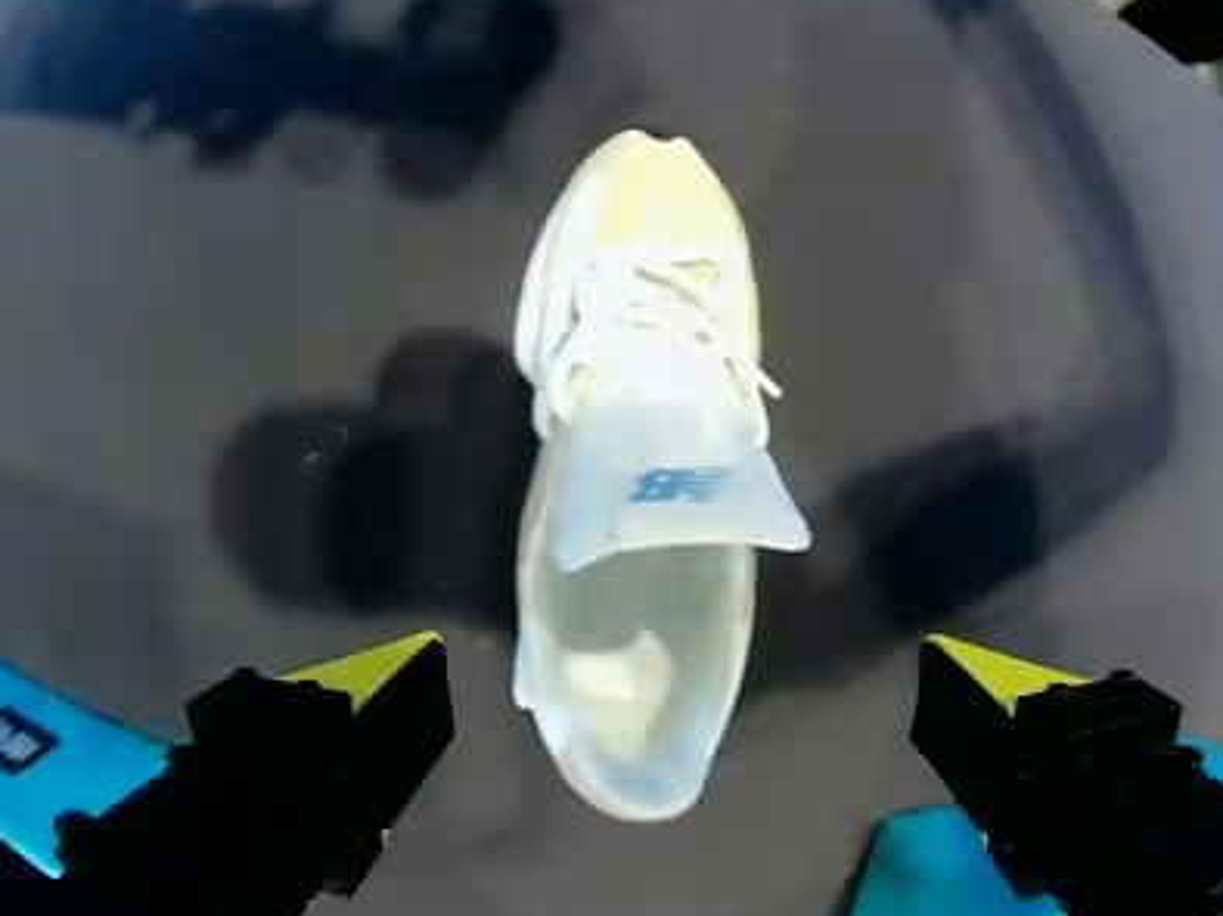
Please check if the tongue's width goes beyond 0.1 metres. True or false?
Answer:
false
